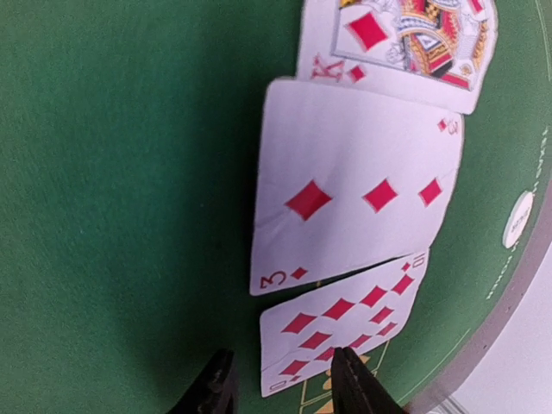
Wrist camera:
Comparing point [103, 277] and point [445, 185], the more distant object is point [445, 185].
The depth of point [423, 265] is 0.12 metres.
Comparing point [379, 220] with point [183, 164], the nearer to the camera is point [183, 164].
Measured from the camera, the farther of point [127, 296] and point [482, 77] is point [482, 77].
